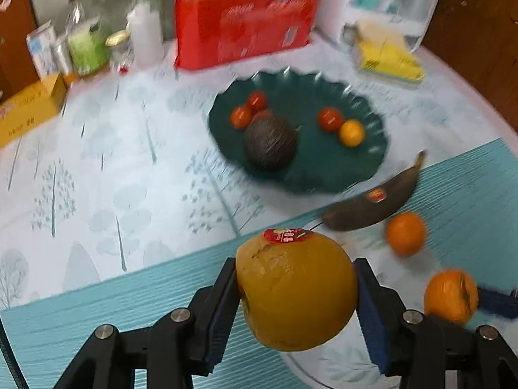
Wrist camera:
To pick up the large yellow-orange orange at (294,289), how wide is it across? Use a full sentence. The real width of the large yellow-orange orange at (294,289) is roughly 4.5cm.
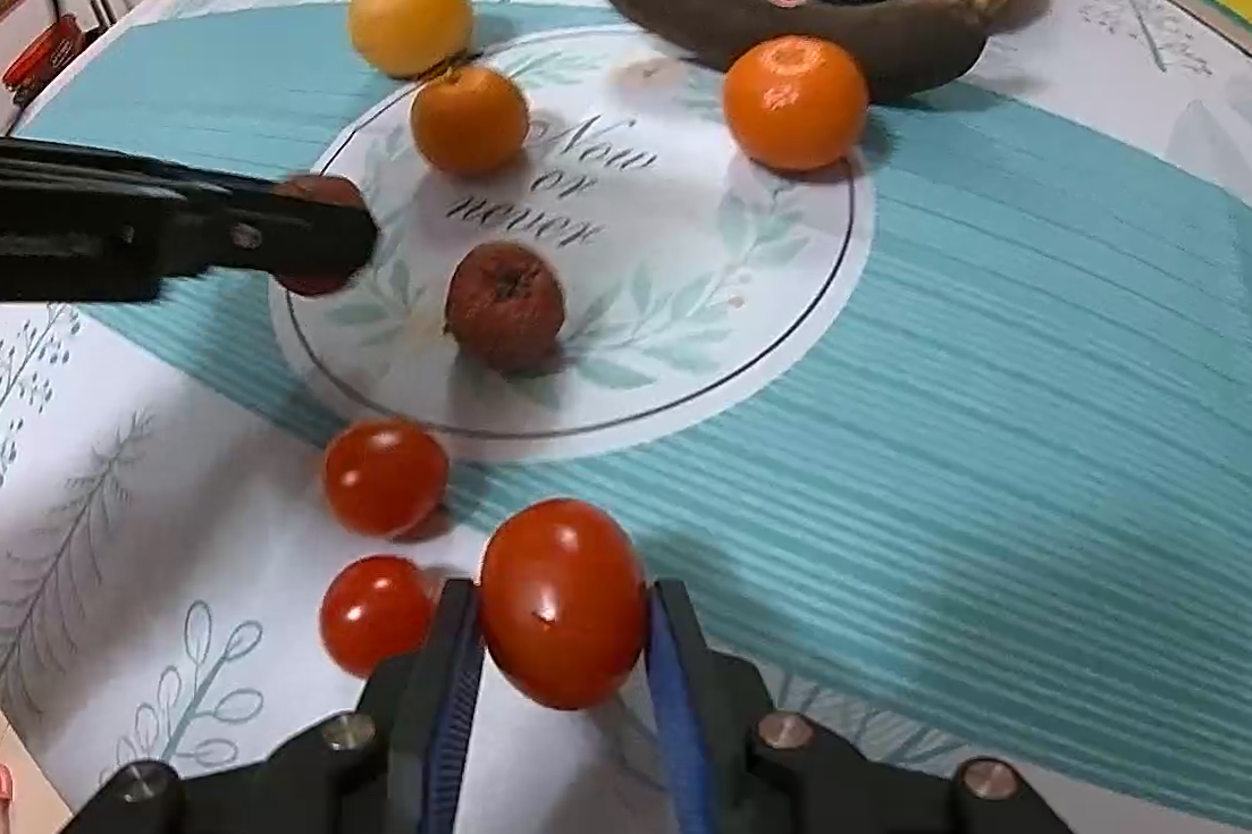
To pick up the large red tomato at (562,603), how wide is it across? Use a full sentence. The real width of the large red tomato at (562,603) is roughly 2.9cm.
